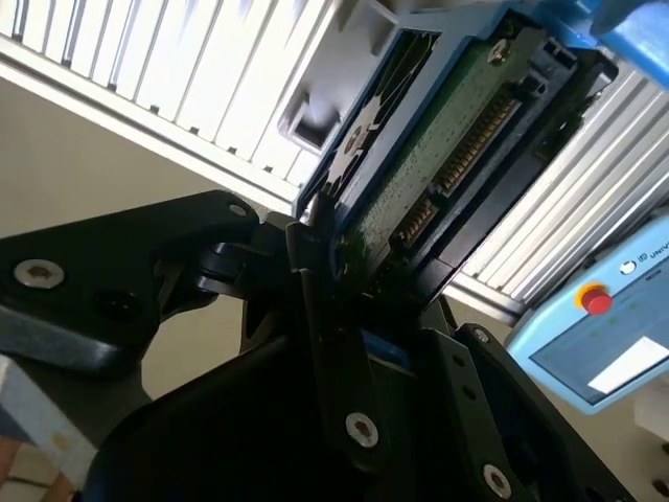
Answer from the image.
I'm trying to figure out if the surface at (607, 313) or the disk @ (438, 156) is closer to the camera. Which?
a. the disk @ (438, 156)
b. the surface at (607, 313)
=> a. the disk @ (438, 156)
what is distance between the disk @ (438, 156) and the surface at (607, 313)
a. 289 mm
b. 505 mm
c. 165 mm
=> b. 505 mm
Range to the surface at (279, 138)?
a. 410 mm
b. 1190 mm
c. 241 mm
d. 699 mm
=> a. 410 mm
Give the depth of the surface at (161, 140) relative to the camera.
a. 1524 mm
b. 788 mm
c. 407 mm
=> c. 407 mm
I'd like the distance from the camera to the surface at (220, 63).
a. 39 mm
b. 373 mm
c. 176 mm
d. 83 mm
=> b. 373 mm
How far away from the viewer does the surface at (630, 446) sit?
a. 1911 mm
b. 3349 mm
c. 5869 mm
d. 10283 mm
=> a. 1911 mm
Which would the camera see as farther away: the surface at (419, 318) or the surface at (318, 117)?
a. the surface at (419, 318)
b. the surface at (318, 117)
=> b. the surface at (318, 117)
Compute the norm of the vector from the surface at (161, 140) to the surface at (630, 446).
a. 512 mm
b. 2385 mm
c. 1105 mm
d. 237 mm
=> b. 2385 mm
